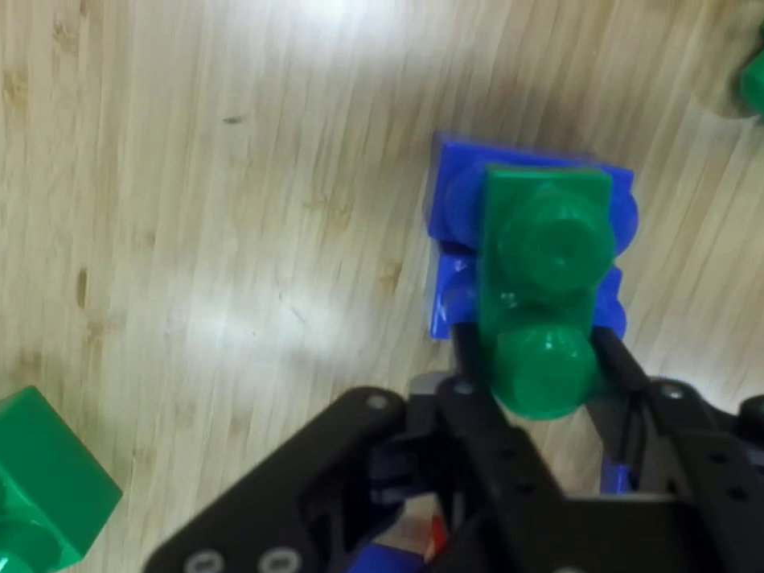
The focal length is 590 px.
[request] How long would the green block be if I held it up to a ruler?
[reply] 6.3 cm
[request] 2 cm wide hole, the green block pass or not
[reply] no
